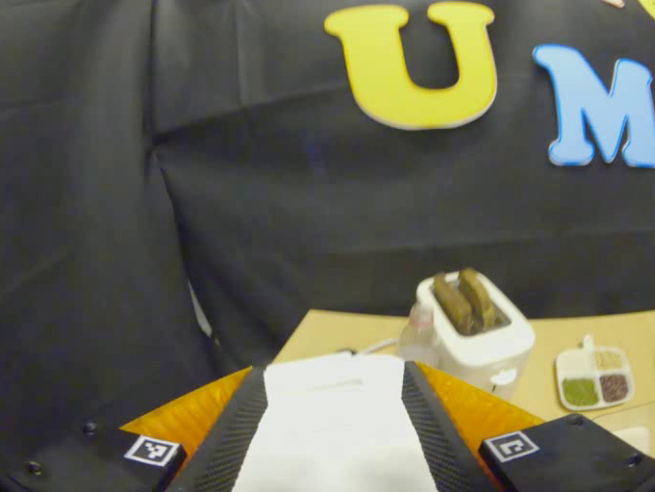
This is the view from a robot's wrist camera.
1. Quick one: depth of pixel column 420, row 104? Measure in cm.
51.4
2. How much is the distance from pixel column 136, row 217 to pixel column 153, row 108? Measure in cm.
34.2
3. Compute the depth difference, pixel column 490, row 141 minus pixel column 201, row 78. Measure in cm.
-9.2
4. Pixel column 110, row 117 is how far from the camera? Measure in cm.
57.1
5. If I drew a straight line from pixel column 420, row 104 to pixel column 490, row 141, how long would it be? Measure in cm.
15.9
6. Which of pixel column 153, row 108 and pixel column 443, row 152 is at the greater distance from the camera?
pixel column 153, row 108
